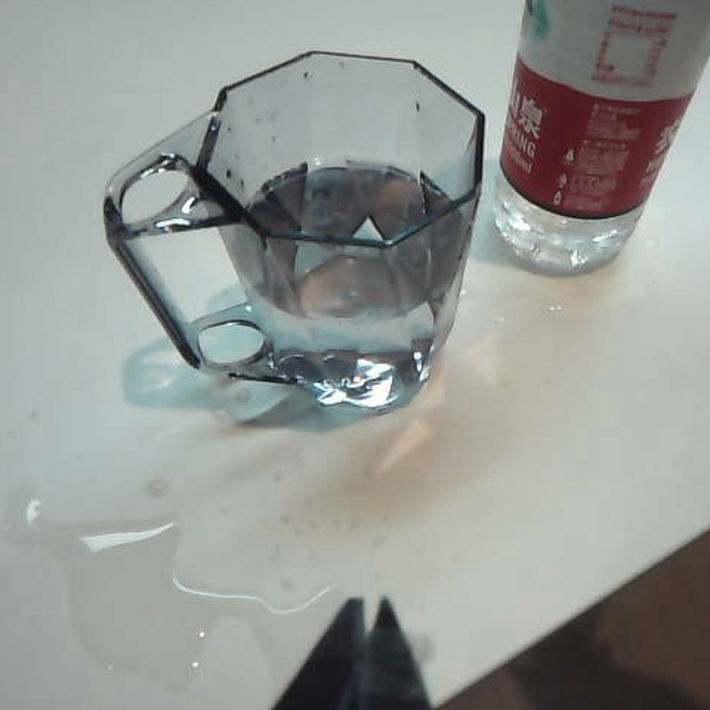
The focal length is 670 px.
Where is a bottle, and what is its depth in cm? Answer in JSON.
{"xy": [607, 70], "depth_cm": 21.8}
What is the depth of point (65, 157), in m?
0.320
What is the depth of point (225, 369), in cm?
24.1
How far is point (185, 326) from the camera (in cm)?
22.4
